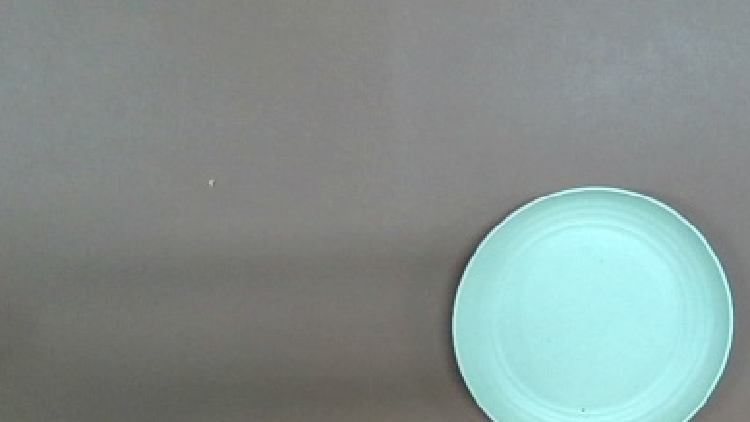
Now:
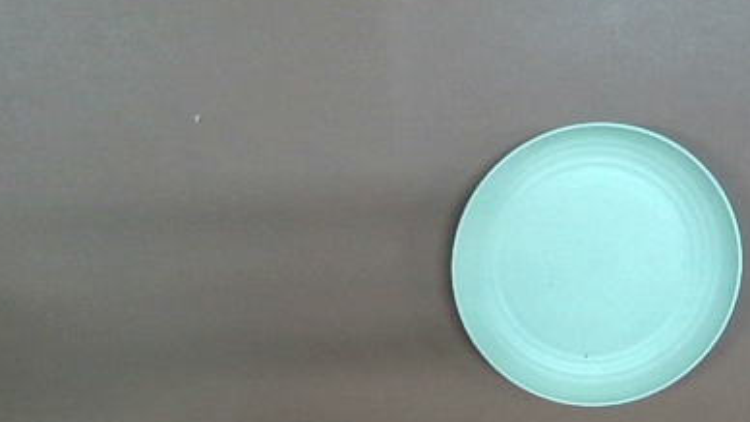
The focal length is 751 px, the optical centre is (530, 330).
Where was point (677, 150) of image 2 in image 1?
[669, 212]
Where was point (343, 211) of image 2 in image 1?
[348, 270]
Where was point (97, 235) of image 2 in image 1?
[111, 292]
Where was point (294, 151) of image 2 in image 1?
[303, 213]
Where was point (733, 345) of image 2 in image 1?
[726, 399]
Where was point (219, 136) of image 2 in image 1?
[231, 199]
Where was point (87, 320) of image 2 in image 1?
[98, 375]
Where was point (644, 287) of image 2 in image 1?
[639, 343]
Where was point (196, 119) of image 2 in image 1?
[209, 182]
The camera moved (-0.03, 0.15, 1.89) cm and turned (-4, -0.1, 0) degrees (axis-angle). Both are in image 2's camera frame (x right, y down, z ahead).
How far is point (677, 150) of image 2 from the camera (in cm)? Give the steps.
Same point in image 1: (669, 212)
Lens distortion: small
Corrected for the turn = (669, 212) rotated by (4, 0.1, 0) degrees = (672, 158)
Parallax in y = 158 - 150 = 8 px, too small to triangulate
Estimated depth ≈ 56.1 cm
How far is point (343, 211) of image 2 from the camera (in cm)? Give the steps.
Same point in image 1: (348, 270)
Lens distortion: small
Corrected for the turn = (348, 270) rotated by (4, 0.1, 0) degrees = (348, 217)
Parallax in y = 217 - 211 = 6 px, too small to triangulate
Estimated depth ≈ 59.1 cm
